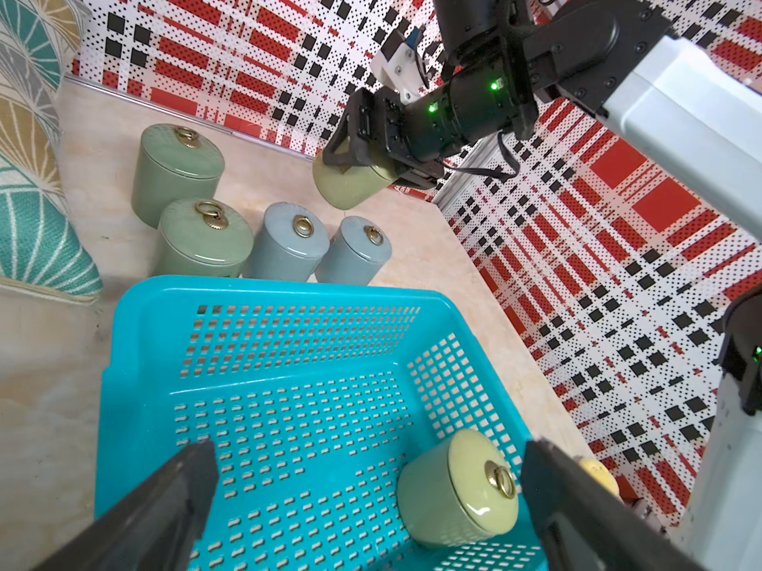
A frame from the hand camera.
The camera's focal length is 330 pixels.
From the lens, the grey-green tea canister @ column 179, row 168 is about 0.34 m away.
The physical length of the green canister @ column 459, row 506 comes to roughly 0.11 m.
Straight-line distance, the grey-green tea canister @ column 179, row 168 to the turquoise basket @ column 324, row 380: 0.26 m.
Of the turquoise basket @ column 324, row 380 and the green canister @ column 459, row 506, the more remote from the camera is the turquoise basket.
